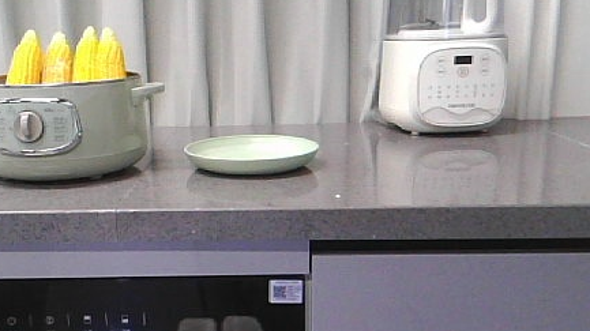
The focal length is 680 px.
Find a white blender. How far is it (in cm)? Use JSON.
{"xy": [446, 44], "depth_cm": 113.0}
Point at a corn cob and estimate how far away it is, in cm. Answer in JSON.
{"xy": [25, 71], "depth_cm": 99.5}
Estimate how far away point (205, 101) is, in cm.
137.1
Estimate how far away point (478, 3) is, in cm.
116.3
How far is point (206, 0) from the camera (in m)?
1.323
